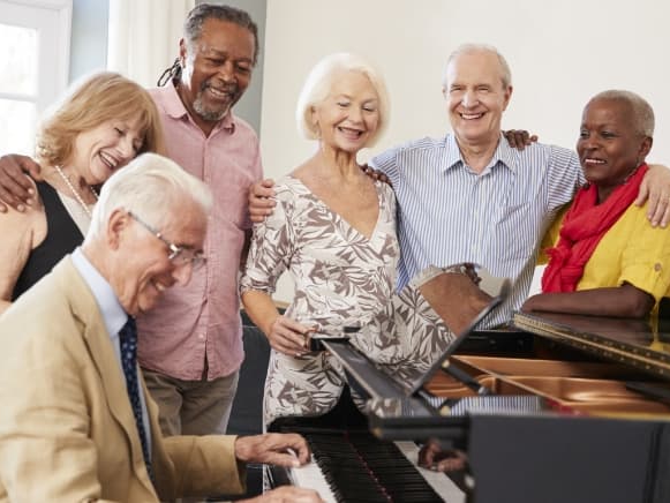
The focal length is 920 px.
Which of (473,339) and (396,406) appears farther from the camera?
(473,339)

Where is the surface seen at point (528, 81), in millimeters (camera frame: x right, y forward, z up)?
(842, 4010, 739)

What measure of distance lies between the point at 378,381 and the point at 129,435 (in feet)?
1.54

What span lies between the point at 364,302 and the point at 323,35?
334 cm

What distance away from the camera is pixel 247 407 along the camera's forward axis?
408 cm

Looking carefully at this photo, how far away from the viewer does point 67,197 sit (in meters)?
2.26

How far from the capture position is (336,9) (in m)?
5.26

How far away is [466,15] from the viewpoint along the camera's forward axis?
4357mm

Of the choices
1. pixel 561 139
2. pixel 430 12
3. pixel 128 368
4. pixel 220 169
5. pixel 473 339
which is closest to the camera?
pixel 128 368

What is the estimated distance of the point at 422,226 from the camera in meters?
2.60

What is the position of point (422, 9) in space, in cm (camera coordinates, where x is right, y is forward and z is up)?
(44, 468, 123)

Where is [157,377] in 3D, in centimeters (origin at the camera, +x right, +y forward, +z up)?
(-50, 260, -36)

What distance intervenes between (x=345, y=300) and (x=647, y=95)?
179 centimetres

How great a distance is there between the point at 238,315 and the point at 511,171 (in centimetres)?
92

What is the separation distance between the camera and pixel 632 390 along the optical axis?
6.25ft

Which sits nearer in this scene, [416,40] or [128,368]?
[128,368]

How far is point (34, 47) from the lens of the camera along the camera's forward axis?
5.14m

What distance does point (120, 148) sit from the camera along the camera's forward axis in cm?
226

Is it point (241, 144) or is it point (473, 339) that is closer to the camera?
point (473, 339)

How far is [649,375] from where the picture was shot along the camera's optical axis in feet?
6.56

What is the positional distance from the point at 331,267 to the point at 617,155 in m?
0.80

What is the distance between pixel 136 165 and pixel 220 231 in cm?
99

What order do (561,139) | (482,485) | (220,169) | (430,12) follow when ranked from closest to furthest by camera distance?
(482,485) → (220,169) → (561,139) → (430,12)
